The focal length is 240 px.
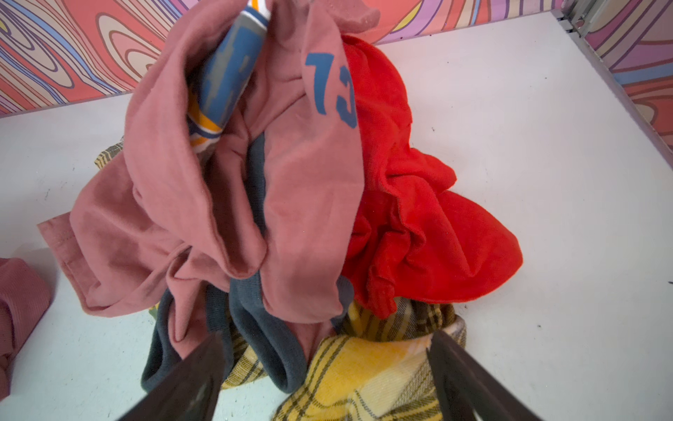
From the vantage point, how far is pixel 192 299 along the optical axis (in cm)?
15.6

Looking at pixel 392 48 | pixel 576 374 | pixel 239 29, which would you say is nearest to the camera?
pixel 239 29

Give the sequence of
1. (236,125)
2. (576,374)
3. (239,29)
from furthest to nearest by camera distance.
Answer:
(576,374) > (236,125) > (239,29)

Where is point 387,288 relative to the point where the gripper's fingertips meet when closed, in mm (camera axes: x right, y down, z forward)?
(43, -2, 60)

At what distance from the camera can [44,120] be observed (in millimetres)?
478

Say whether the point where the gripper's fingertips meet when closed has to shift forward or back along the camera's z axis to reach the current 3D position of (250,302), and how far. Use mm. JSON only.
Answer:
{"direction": "forward", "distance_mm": 58}

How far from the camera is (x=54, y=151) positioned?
0.426m

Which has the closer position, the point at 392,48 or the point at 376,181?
the point at 376,181

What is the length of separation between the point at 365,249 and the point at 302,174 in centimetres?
8.5

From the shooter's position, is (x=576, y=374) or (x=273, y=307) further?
(x=576, y=374)

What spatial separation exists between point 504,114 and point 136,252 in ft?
1.353

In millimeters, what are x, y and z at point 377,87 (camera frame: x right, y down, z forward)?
(40, -87, 179)

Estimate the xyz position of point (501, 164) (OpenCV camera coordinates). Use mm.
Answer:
(198, -47, 262)

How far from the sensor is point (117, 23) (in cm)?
39.7

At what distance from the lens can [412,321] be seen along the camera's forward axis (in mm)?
182

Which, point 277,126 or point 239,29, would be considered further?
point 277,126

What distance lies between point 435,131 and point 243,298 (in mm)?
281

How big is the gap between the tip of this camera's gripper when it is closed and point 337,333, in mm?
109

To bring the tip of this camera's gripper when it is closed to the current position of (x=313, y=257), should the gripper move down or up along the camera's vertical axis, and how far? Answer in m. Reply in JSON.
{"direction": "up", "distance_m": 0.026}

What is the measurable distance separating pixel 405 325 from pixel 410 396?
43 millimetres

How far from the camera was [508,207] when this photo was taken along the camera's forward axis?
0.240m

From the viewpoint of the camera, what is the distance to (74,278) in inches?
9.04

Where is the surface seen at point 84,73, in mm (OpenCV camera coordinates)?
(-476, -255, 468)

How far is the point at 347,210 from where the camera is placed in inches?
5.00

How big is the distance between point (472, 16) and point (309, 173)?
45.2 centimetres

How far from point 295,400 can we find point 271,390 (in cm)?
5.9

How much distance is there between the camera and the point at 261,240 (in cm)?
13.7
